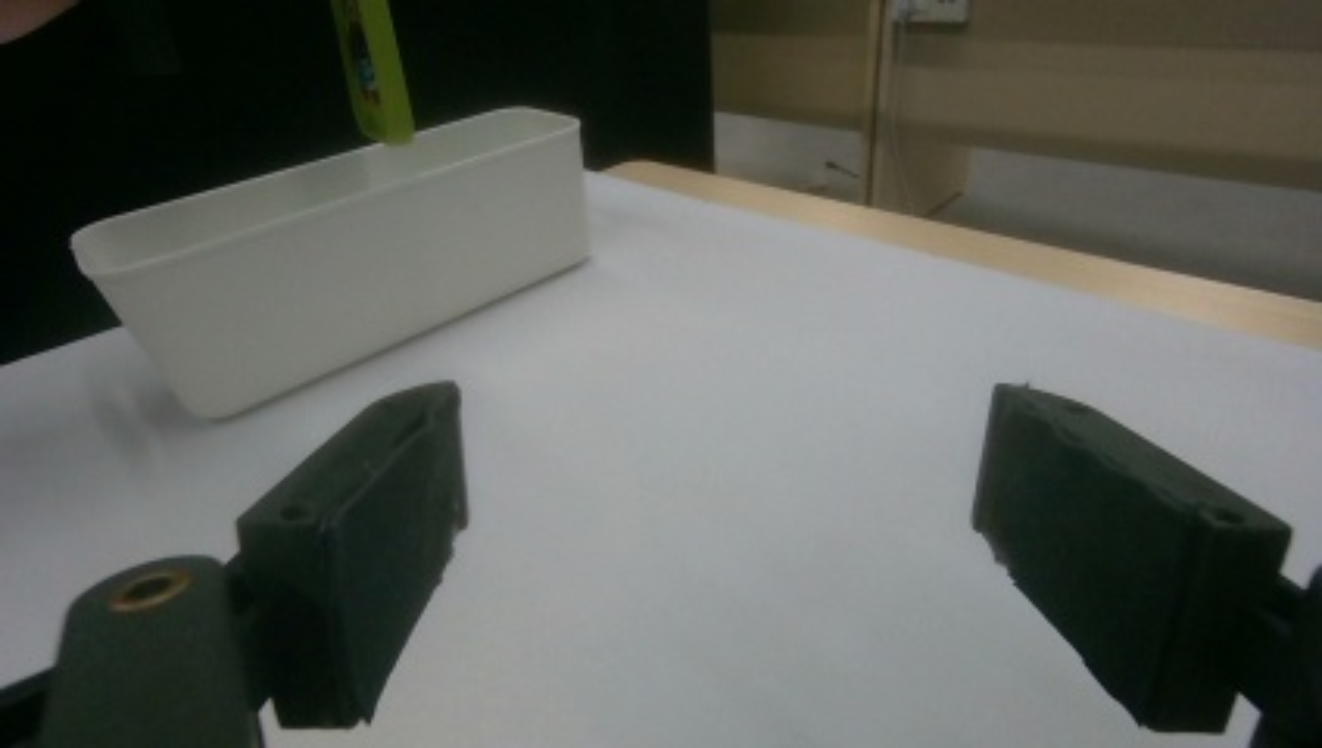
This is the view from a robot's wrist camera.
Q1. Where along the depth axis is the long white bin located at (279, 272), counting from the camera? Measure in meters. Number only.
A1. 0.344

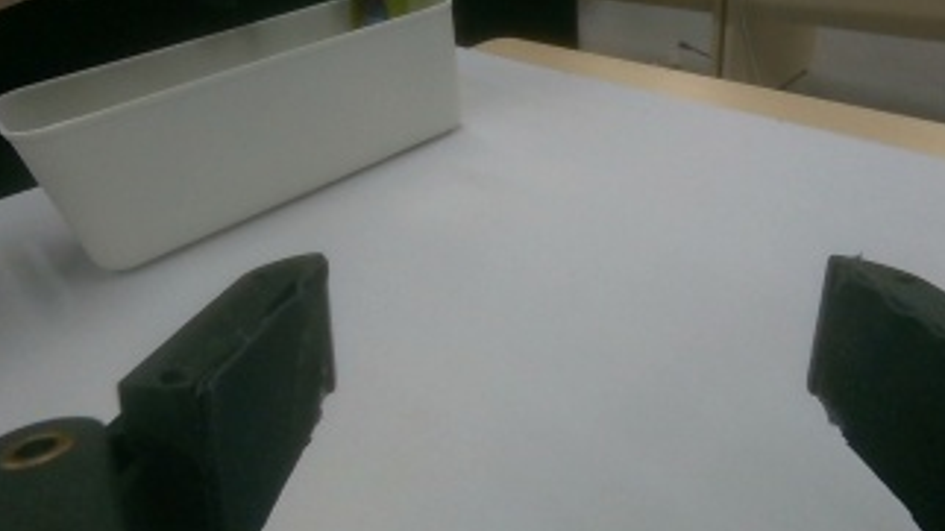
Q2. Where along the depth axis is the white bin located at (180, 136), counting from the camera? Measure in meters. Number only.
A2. 0.355

